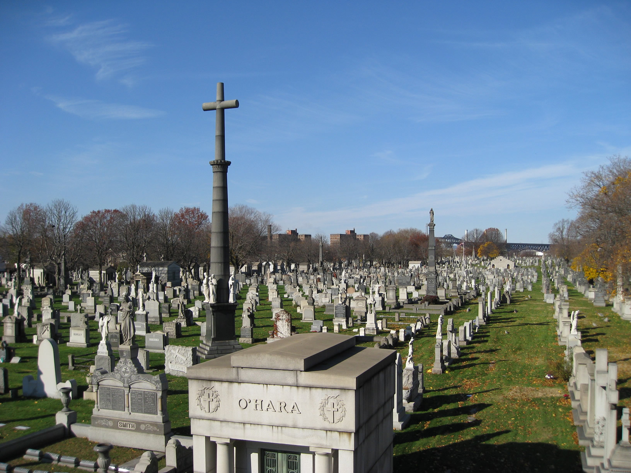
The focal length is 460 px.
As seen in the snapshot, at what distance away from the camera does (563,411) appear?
33.7 feet

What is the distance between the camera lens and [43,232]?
49812 mm

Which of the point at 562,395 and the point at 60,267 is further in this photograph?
the point at 60,267

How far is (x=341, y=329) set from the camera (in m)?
22.4

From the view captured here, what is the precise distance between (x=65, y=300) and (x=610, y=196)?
3606 centimetres

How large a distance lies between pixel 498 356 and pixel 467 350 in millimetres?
1296

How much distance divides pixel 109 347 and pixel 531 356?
1383cm

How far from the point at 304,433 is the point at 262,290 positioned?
4124cm

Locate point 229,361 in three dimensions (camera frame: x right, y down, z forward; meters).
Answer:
(-1.01, 1.48, 5.45)

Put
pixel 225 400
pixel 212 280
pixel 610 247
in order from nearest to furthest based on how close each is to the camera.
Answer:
pixel 225 400 < pixel 212 280 < pixel 610 247

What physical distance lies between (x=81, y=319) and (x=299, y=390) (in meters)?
17.2

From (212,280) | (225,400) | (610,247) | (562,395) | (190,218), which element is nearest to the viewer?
(225,400)

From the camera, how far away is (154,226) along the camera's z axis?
217 feet

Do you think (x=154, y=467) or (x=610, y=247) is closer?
(x=154, y=467)

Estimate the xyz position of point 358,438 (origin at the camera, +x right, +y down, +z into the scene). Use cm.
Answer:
(46, 212, 484)

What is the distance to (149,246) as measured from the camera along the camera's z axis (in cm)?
6312

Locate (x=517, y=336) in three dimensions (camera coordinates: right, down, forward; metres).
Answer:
(8.78, 4.32, 19.98)

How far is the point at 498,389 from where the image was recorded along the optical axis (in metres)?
12.1

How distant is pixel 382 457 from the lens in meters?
5.78

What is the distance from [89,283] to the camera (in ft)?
140

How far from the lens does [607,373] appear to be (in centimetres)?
797

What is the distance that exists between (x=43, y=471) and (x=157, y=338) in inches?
419

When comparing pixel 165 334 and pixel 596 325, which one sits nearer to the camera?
pixel 165 334
